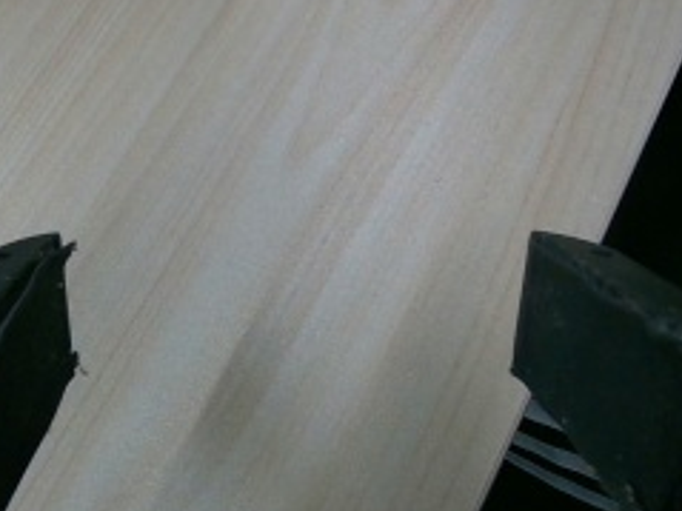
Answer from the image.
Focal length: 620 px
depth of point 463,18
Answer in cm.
It's 15.4 cm away.
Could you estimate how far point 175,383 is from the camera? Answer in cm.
Depth: 13.6 cm.
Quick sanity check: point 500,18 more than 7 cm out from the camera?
Yes.
